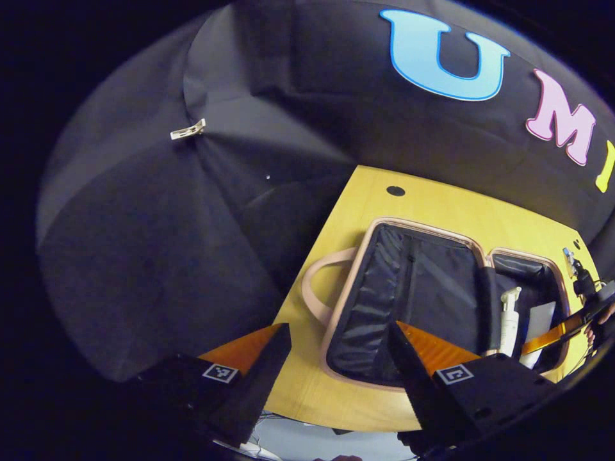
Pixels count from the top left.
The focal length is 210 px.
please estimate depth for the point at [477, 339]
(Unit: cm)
About 18.4 centimeters.
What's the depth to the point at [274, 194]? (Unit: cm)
About 65.2 centimeters.
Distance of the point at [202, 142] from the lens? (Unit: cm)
About 45.6 centimeters.
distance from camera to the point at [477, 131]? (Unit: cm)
About 33.5 centimeters.
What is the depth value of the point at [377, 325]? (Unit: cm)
About 23.9 centimeters.
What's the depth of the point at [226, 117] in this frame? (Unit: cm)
About 45.3 centimeters.
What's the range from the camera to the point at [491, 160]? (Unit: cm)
About 37.9 centimeters.
